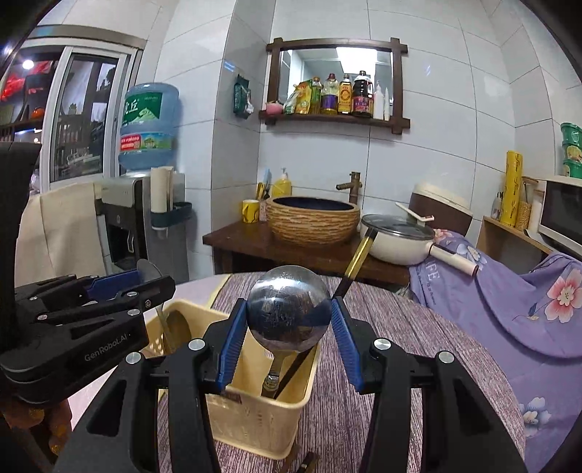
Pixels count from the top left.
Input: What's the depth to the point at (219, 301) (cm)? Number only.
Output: 43.8
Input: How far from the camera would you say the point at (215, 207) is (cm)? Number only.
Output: 91.8
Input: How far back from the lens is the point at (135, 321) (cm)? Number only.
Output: 7.8
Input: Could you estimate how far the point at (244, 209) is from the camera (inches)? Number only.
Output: 42.6
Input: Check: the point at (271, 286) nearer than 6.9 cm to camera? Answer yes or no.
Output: no
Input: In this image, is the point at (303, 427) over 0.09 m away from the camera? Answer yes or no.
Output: yes
